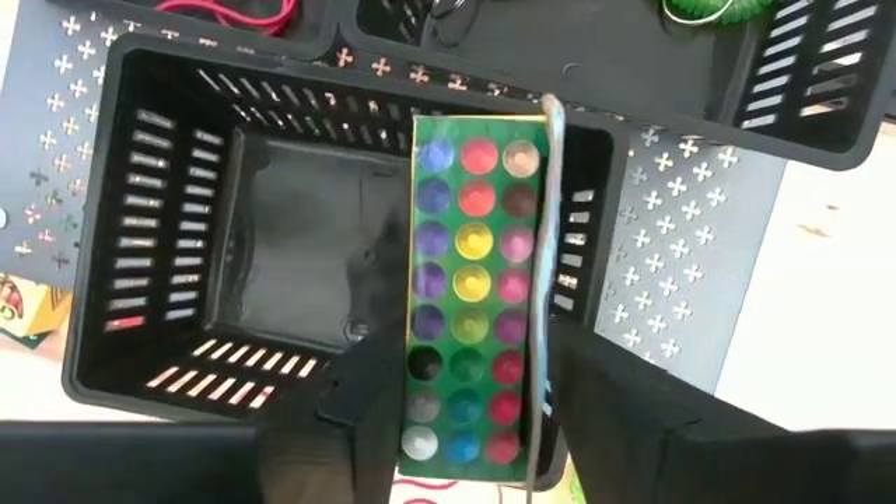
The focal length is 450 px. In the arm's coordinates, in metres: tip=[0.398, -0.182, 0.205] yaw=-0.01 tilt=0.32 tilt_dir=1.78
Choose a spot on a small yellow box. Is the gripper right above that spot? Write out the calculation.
Small yellow box: at (35, 305)
Where the gripper would land: (487, 331)
Offset right in the picture ≈ -0.304 m
Offset up in the picture ≈ -0.027 m, after correcting for the viewing angle (in raw pixels, the point is above the landing spot)
Picture right, in the arm's axes = (cos(yaw), sin(yaw)) = (cos(-0.01), sin(-0.01)) = (1.000, -0.010)
Picture up, in the arm's axes = (-sin(yaw), cos(yaw)) = (0.010, 1.000)
Move = offset right · picture right + offset up · picture up = -0.304 · (1.000, -0.010) + (-0.027) · (0.010, 1.000) = (-0.304, -0.024) m
New position = tip + move = (0.398, -0.182) + (-0.304, -0.024) = (0.094, -0.206) m
Length of the move = √((-0.304)² + (-0.024)²) = 0.305 m
Lined up (within 0.02 m)? 0.305 ≥ 0.02, so no
